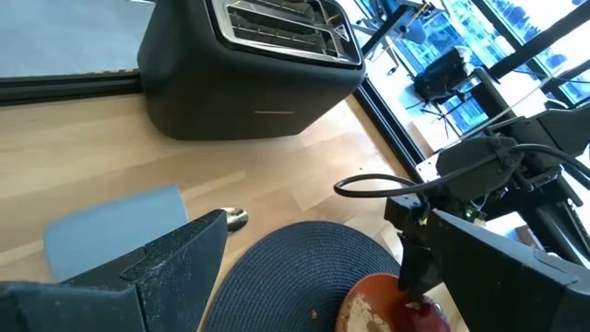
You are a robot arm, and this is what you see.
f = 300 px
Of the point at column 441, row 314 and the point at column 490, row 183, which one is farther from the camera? the point at column 441, row 314
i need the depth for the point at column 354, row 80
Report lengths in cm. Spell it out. thirty-eight centimetres
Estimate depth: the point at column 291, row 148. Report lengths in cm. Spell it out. forty-nine centimetres
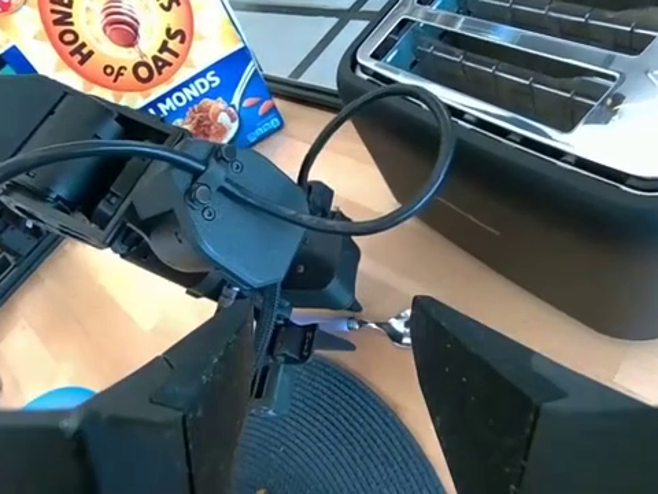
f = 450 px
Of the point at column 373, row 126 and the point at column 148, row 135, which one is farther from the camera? the point at column 373, row 126
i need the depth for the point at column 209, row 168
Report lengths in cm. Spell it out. twenty centimetres
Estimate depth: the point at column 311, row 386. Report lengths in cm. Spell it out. thirty-seven centimetres
